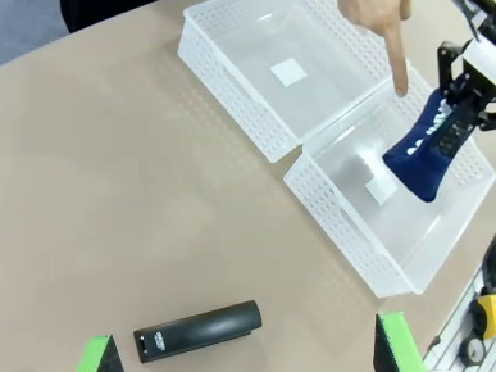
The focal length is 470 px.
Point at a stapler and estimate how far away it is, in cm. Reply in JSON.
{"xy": [196, 330], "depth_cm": 41.6}
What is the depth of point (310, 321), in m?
0.502
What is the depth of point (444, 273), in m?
0.596
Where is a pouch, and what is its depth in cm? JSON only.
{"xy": [427, 145], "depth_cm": 44.8}
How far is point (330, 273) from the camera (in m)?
0.534
